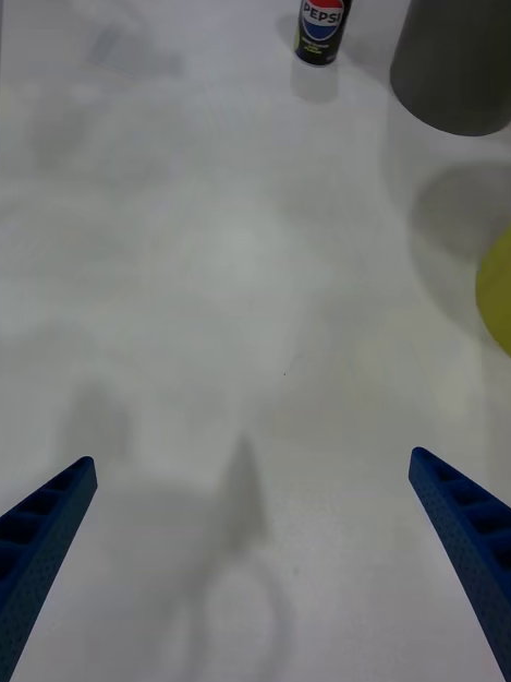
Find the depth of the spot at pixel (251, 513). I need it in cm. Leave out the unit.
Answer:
30.5
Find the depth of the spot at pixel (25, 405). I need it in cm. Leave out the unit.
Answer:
31.2
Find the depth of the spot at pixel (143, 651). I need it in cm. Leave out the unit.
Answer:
26.3
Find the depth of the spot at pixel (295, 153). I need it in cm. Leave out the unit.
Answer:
44.4
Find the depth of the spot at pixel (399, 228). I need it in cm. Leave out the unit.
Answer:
42.3
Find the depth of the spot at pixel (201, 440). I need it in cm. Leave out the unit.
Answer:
31.7
